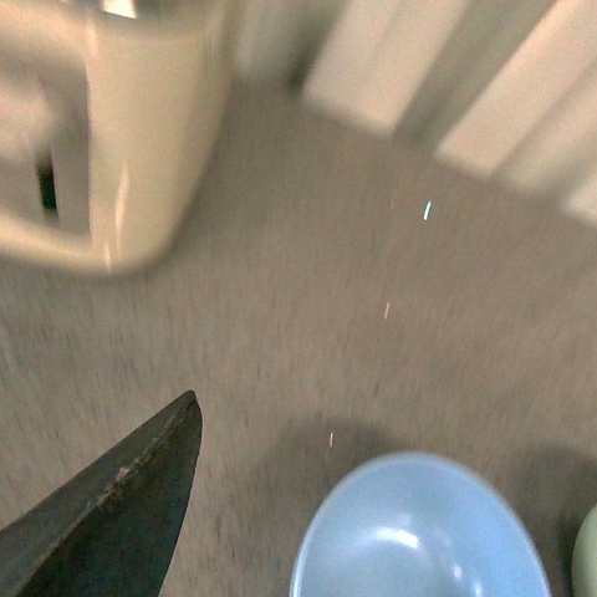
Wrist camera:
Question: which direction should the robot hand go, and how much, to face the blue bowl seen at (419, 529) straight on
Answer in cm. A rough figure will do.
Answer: right by 3, then down by 17

